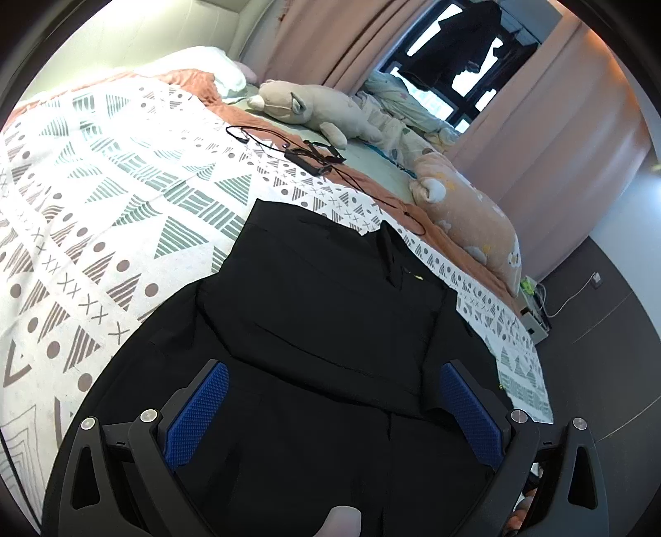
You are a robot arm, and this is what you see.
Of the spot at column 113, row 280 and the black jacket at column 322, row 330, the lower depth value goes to the spot at column 113, row 280.
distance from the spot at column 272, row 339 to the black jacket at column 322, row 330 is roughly 63 mm
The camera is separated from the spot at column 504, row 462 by 44 mm.
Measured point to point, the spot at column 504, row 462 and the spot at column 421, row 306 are 403 mm apart.
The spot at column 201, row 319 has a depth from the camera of 221 mm.
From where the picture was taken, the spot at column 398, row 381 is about 294 mm away.
